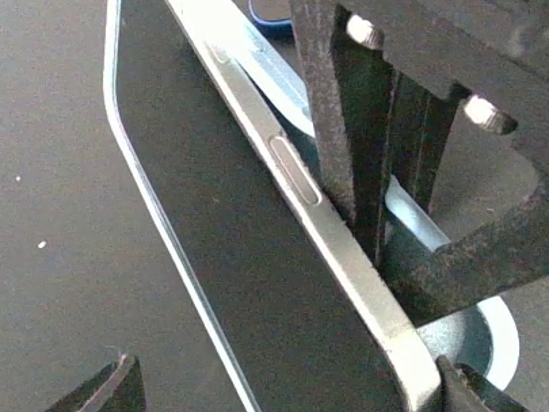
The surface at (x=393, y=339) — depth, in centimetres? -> 9 cm, roughly.
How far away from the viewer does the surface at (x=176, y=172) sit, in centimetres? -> Somewhere near 15 cm.
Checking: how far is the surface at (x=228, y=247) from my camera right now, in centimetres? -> About 13 cm.
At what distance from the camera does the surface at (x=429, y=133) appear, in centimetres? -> I'd say 11 cm.
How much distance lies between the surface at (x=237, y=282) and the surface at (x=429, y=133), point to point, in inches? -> Looks like 2 in.
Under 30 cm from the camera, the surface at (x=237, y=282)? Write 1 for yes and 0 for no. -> 1
